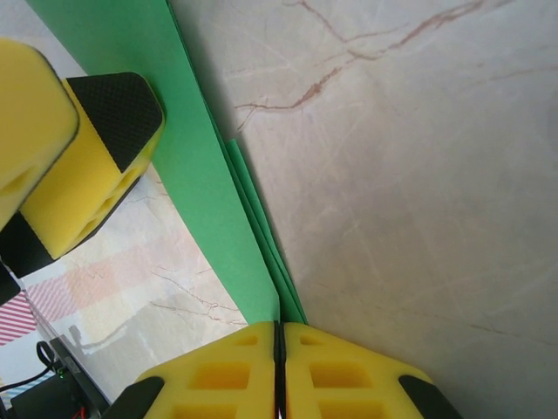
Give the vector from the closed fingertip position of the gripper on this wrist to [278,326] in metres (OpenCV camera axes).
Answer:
(-0.001, -0.006, -0.008)

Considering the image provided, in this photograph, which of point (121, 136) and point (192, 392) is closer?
point (192, 392)

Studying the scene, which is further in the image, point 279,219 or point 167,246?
point 167,246

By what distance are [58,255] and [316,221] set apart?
0.288 ft

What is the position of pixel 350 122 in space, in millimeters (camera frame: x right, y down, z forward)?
(14, -16, 62)

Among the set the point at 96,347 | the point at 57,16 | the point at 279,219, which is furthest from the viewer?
the point at 96,347

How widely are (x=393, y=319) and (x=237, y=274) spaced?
0.155ft

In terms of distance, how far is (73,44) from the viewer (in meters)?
0.128

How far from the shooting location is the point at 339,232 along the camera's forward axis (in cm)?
7.1

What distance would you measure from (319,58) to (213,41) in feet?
0.102

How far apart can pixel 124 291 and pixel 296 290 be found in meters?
0.138

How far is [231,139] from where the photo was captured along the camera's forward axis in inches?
3.39

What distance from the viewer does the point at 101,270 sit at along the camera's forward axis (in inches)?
8.23

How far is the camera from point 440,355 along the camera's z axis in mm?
63

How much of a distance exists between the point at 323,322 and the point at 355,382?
17 millimetres

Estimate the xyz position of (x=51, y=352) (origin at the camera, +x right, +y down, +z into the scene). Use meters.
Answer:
(-0.302, 0.191, 0.459)

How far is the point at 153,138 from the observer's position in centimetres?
9.9

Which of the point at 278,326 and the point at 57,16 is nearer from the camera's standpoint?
the point at 278,326

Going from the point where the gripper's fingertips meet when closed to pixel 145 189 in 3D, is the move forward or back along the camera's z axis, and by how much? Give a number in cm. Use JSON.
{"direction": "forward", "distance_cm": 3.8}

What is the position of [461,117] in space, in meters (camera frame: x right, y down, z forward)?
(0.027, -0.013, 0.049)

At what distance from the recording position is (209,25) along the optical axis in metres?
0.079

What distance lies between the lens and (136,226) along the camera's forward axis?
0.148 metres

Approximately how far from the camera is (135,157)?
9.8cm

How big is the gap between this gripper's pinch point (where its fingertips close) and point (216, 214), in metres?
0.039

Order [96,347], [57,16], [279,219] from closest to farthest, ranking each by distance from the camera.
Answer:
[279,219] → [57,16] → [96,347]

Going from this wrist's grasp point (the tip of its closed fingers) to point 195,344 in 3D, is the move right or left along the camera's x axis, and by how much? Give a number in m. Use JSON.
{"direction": "left", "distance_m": 0.034}

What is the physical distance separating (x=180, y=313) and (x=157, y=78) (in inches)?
3.69
